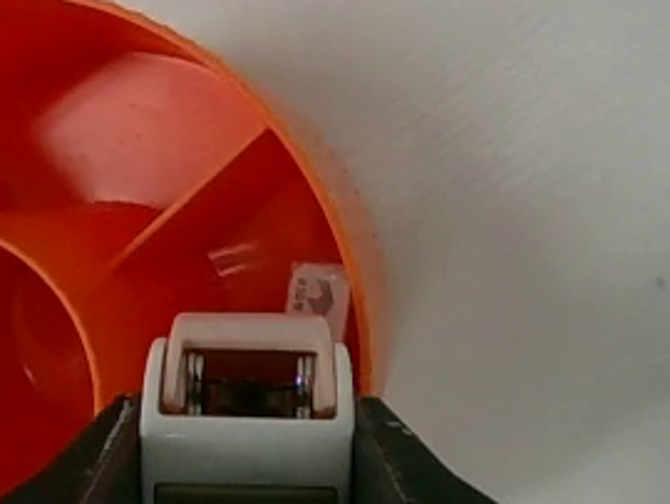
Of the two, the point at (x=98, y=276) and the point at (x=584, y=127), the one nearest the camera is the point at (x=98, y=276).
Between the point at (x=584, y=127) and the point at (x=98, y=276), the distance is 14cm.
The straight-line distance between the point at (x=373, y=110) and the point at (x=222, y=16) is 5cm.
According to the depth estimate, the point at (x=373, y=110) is 27cm from the camera.
